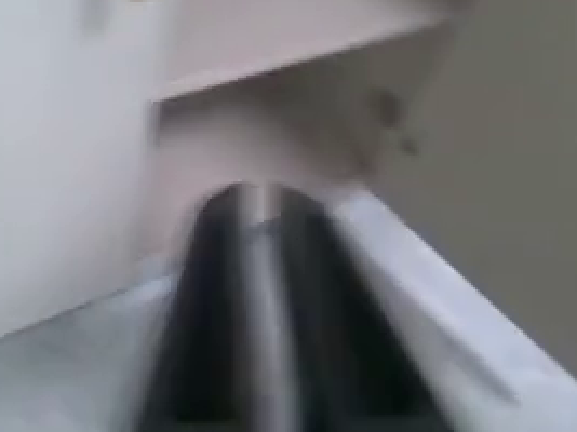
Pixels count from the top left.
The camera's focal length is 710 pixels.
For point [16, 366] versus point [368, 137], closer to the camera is point [16, 366].
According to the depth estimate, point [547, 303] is 0.84 meters from the camera.
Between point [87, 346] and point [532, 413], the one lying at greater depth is point [532, 413].
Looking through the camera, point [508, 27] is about 0.73 meters away.
